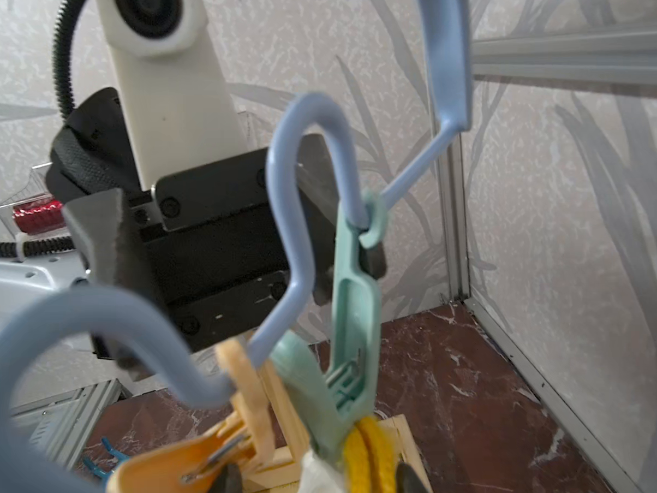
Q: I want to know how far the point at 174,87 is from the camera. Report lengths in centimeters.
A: 14.8
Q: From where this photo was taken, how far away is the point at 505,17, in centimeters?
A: 43.1
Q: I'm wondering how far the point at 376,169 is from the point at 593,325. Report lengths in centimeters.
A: 37.0
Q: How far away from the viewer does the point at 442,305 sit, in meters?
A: 0.687
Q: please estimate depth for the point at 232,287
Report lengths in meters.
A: 0.154
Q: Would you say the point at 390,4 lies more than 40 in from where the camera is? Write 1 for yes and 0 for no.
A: 0
